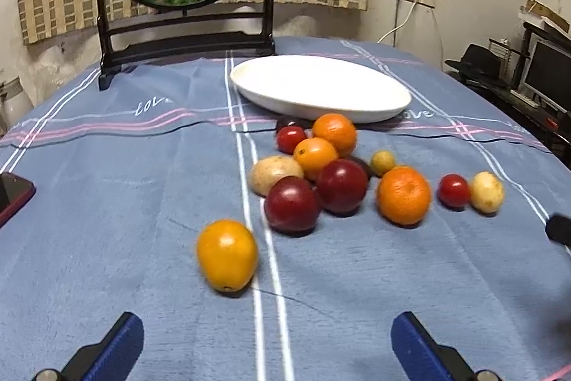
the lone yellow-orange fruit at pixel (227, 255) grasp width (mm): 35
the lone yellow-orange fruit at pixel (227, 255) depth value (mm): 165
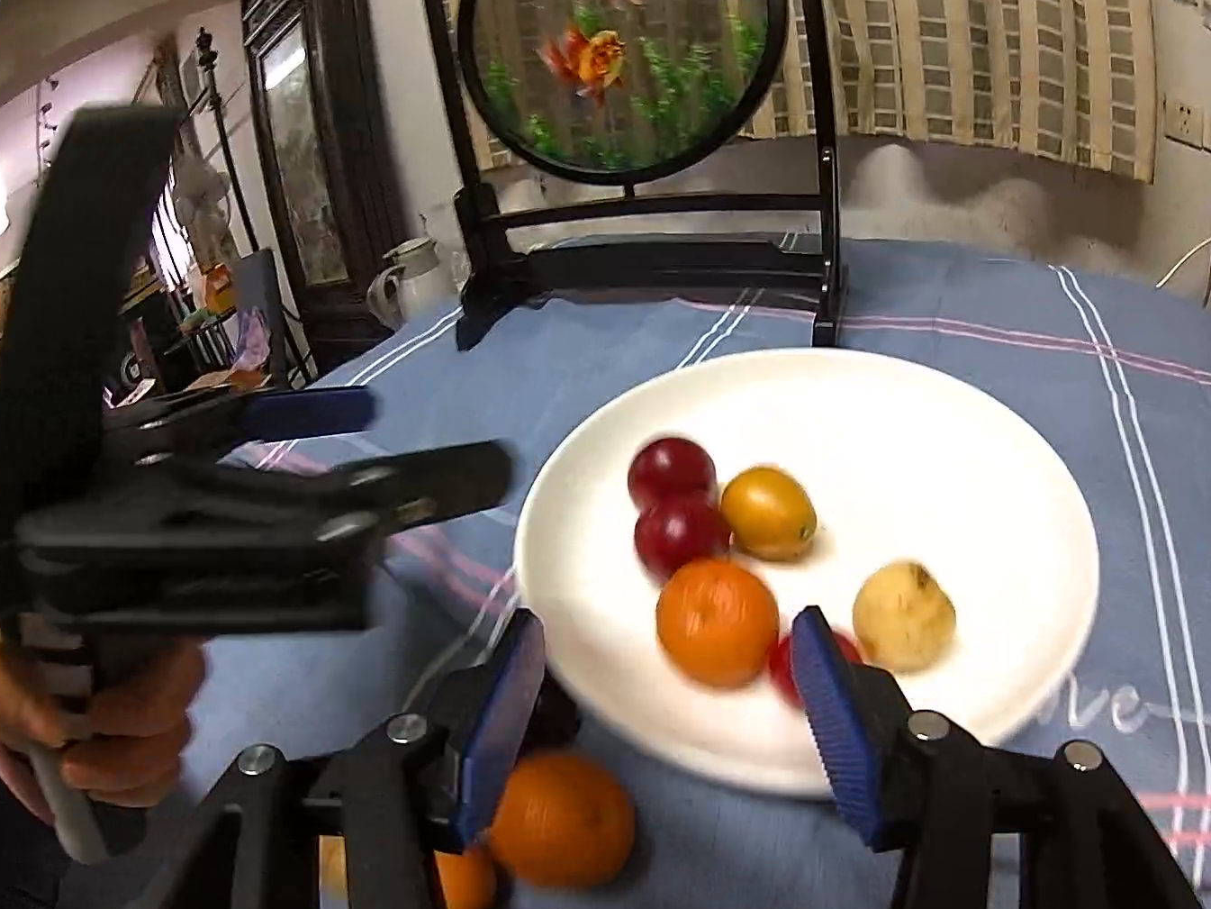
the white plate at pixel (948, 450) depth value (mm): 266
